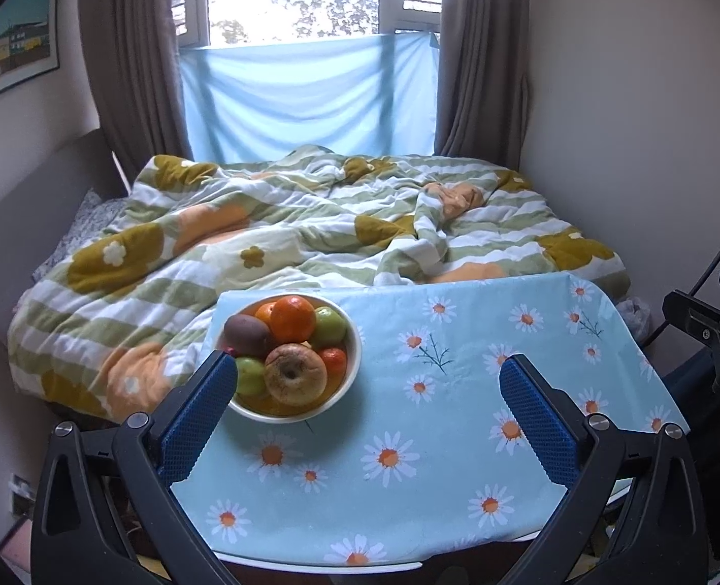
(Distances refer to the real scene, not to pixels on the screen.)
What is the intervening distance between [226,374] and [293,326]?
0.250 metres

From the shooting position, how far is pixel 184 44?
96.9 cm

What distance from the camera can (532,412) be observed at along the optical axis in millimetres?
85

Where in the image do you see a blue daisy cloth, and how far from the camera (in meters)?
(449, 437), 0.329 meters

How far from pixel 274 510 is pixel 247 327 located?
0.219 m

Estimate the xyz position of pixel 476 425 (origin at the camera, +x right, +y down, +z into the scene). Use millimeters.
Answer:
(138, 163, 336)

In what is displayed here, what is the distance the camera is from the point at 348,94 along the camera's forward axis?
131.2cm

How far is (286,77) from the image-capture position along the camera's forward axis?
121.0 cm

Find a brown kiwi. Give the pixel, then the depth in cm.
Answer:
(247,334), 35.6 cm

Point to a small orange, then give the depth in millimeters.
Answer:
(334, 361), 371 millimeters

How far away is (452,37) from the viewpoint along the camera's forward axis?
0.996m

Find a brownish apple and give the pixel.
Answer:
(295,374)

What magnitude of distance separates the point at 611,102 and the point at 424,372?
111.8 cm

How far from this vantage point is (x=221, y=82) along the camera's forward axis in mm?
1160

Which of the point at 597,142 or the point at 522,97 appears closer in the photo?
the point at 597,142

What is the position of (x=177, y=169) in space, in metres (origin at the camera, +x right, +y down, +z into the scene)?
(-0.660, -0.423, 0.918)

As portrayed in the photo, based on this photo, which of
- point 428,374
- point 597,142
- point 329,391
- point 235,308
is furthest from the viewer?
point 597,142

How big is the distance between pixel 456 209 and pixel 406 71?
0.861m

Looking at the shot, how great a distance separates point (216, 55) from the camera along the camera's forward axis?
1.054 meters

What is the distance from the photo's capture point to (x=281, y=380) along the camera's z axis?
320 mm

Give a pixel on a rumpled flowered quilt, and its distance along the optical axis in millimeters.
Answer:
(296, 229), 858 millimeters

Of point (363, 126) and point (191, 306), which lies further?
point (363, 126)

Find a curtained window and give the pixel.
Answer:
[306, 97]
